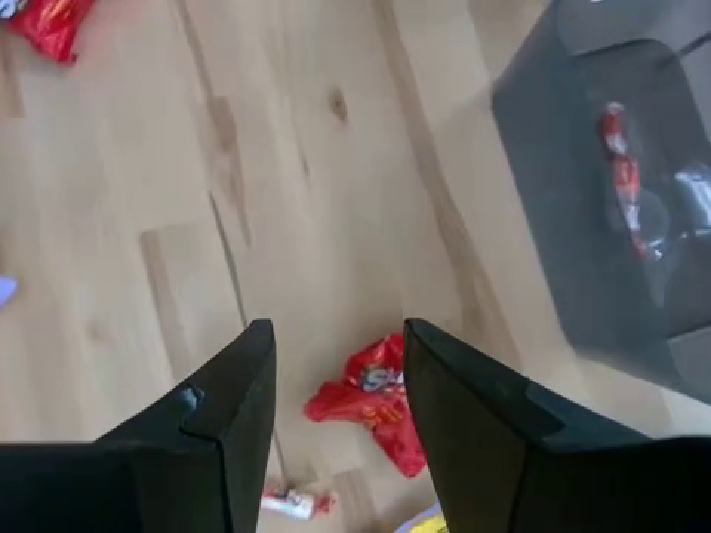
Does reaching the red packet at (371,400) mean moving the hand left or right?
a. right b. left
=> a
In the wrist-mounted camera's picture, how far above or below the tool's aim does the red packet at (371,400) appear?
a. up by 92 mm b. down by 92 mm
=> b
How far ahead, along the approach direction, is the red packet at (371,400) from the gripper fingers?
a. 170 mm b. 105 mm c. 65 mm d. 275 mm
=> b
